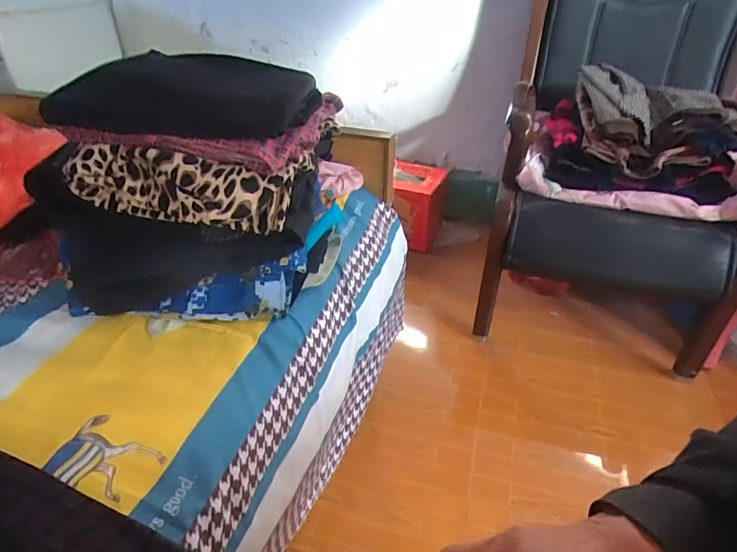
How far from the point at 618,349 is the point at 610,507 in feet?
3.963

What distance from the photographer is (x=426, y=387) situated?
4.237 feet

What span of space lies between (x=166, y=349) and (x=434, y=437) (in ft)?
2.433

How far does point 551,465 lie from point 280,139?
0.935m

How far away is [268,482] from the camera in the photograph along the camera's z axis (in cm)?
59.2

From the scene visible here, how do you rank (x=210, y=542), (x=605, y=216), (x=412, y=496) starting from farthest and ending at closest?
(x=605, y=216)
(x=412, y=496)
(x=210, y=542)

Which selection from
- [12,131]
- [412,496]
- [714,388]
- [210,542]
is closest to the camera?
[210,542]

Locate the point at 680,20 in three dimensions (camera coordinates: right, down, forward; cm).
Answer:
(88.1, -72.2, 131.5)

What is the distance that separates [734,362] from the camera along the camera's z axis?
1.287 m

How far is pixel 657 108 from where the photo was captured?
118.3cm

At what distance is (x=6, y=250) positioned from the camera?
2.453 feet

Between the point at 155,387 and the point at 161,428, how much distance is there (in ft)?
0.195

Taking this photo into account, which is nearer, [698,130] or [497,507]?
[497,507]

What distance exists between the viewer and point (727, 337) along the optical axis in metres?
1.241

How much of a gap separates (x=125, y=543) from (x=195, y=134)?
42.9 centimetres

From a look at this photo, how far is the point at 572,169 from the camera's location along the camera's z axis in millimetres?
1185

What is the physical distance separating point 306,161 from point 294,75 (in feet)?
0.403

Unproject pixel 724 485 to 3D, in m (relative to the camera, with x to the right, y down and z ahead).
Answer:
(0.241, 0.141, 0.314)

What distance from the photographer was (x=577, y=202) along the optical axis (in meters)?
1.188

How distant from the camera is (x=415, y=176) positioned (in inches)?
69.19

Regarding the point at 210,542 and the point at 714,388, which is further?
the point at 714,388

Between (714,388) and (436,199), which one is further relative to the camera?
(436,199)

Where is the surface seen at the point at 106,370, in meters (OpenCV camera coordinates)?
(-0.332, 0.120, 0.588)
